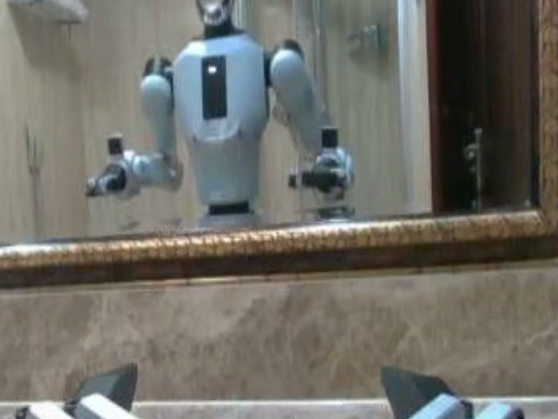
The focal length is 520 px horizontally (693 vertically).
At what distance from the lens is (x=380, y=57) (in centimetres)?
300.8

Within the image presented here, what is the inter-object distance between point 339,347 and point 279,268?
0.11 m

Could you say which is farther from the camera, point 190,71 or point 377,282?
point 190,71

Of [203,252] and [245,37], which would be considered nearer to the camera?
[203,252]

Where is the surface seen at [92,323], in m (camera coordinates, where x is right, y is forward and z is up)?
(-0.266, 0.711, -0.122)

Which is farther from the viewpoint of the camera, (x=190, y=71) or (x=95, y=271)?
(x=190, y=71)

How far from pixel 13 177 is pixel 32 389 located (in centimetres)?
199.5

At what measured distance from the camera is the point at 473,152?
1711 mm

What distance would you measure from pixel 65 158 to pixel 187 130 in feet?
5.96

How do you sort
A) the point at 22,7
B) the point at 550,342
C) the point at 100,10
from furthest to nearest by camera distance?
the point at 100,10
the point at 22,7
the point at 550,342

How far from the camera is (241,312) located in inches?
27.19

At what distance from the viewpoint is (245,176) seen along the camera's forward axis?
60.35 inches

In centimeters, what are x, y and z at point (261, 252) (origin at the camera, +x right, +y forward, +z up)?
(-2.4, 67.7, -4.2)

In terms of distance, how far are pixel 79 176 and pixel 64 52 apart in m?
0.58

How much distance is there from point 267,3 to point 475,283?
242.9 cm

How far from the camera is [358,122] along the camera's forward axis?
119.49 inches

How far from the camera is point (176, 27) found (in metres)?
2.89

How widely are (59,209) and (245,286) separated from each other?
95.55 inches

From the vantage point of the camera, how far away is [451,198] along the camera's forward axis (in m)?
1.76

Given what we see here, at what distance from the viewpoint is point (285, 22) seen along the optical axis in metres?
2.84

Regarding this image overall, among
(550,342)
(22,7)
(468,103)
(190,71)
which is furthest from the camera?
(22,7)

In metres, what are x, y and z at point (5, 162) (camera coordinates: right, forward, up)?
(-1.326, 2.382, 0.172)

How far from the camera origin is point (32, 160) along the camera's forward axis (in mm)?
2604
